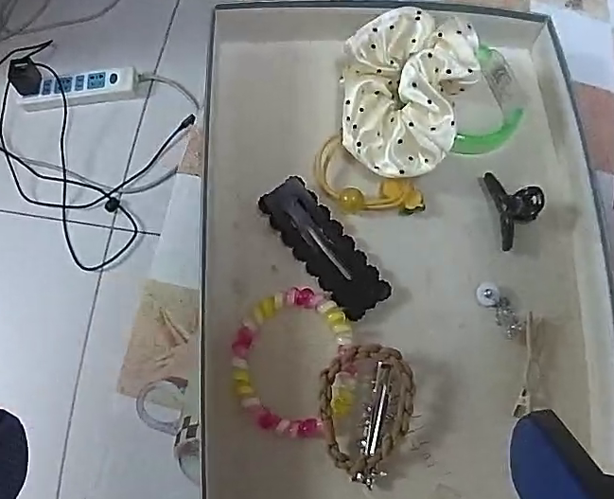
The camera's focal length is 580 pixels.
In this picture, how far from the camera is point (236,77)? I'd estimate 13.4in.
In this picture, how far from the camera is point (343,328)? I'd estimate 11.2in.
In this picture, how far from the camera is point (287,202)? I'd estimate 11.9in.
